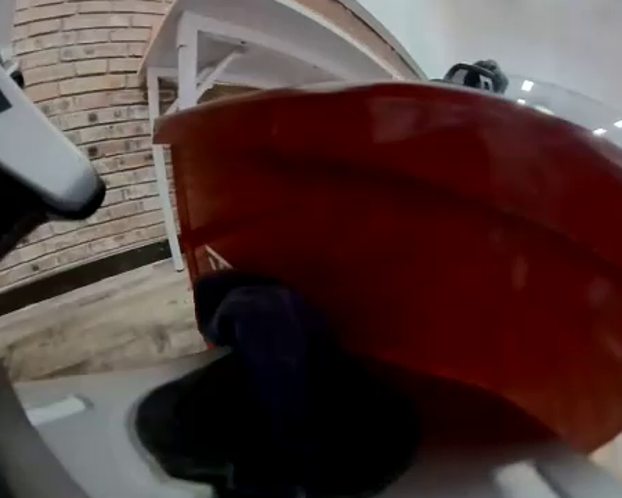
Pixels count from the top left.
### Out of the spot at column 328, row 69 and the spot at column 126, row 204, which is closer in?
The spot at column 328, row 69.

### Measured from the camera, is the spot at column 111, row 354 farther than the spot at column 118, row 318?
No.

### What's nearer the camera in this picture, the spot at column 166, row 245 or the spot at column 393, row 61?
The spot at column 166, row 245.

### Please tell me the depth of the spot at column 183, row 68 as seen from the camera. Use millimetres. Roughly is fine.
242 millimetres.

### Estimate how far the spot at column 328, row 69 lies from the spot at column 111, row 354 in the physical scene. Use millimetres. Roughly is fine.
1015 millimetres.

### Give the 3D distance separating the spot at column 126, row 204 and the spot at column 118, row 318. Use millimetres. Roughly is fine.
430 millimetres.

